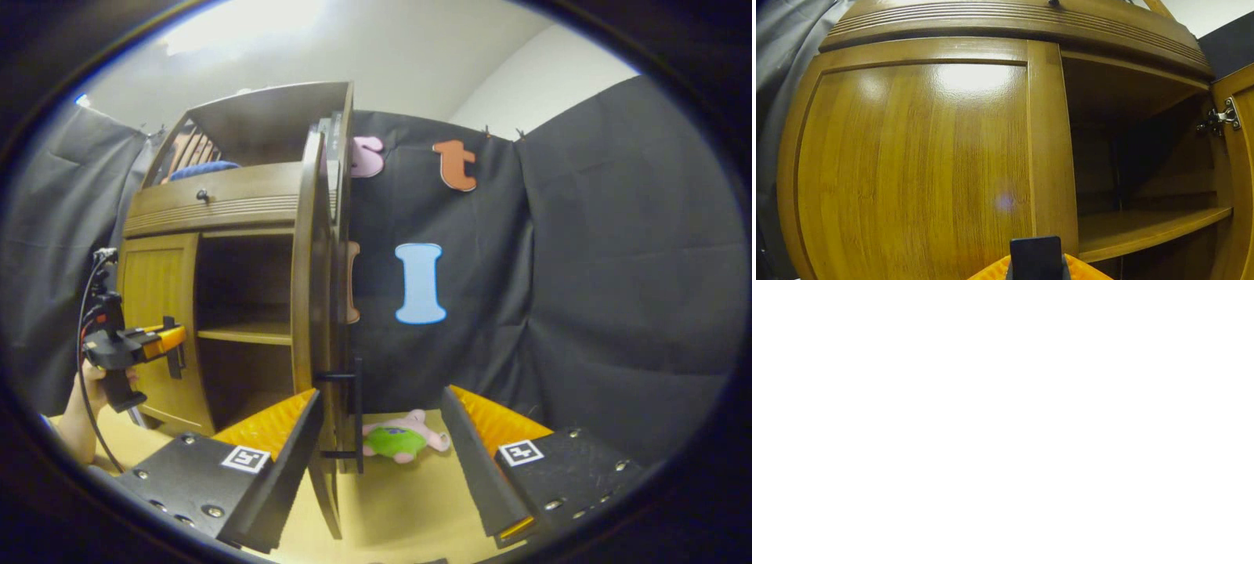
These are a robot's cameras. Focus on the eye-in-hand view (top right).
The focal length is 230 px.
Question: Depth estimate for the bare shelf @ column 1151, row 225, please. (in inches) Leave out the unit.
Answer: 8.3

Question: Where along the depth axis is pixel column 1214, row 112, counting from the camera? (in inches) Leave out the unit.
Answer: 8.5

Question: How far back from the lens is pixel column 896, row 171? (in inches) Leave out the unit.
Answer: 5.5

Question: In this image, is pixel column 1043, row 54 over 20 in away from the camera?
Answer: No.

Question: Can you tell how far pixel column 1060, row 1 is from the camera? (in inches) Leave out the unit.
Answer: 8.4

